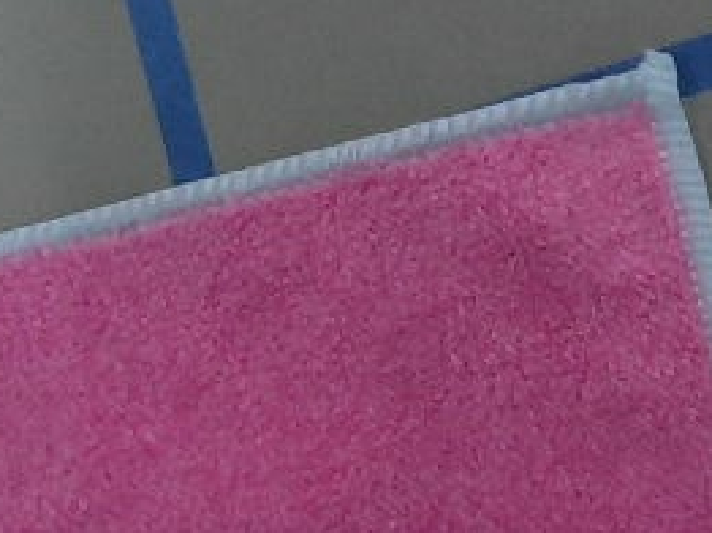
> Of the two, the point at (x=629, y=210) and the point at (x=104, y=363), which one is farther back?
point at (x=104, y=363)
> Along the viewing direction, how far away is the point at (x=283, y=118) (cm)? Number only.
26.2
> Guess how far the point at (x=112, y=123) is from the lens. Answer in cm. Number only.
27.8
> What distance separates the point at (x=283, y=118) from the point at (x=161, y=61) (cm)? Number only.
3.1
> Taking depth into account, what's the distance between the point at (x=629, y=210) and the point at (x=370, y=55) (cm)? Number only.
6.2
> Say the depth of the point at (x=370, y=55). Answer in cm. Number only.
25.4
